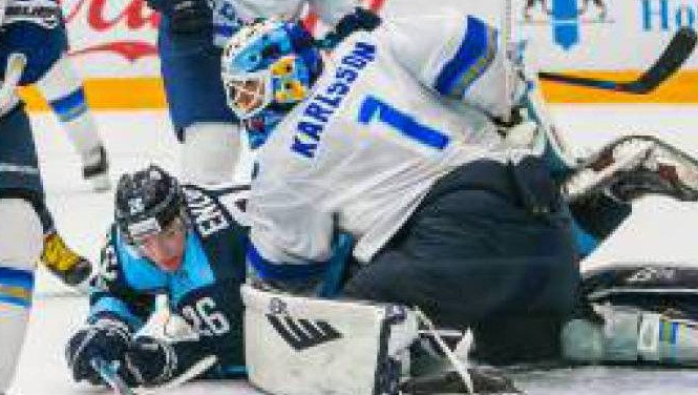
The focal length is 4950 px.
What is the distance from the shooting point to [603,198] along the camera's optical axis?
31.8 ft

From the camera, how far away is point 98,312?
9.39 metres

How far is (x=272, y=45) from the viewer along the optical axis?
942cm

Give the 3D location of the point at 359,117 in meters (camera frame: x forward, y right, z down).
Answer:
(9.12, 0.02, -0.15)

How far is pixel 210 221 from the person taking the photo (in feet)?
31.1

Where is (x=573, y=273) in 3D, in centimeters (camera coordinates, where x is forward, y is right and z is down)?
(919, 42, 14)

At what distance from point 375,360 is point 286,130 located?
55 centimetres

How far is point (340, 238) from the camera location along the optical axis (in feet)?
30.6

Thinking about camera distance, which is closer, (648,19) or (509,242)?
(509,242)

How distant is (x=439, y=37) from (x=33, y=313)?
8.00 feet

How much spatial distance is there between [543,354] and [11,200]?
4.79 feet

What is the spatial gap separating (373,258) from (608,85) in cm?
89

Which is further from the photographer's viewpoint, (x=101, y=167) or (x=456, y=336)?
(x=101, y=167)

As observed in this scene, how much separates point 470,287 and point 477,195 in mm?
171

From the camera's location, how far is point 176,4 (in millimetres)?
11471

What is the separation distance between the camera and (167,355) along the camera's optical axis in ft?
30.8

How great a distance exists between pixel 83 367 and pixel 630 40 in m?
8.11

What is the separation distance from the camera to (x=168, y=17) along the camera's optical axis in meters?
11.5

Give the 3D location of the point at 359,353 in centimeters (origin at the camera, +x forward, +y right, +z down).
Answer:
(893, 2, 28)

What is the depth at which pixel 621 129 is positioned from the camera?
627 inches
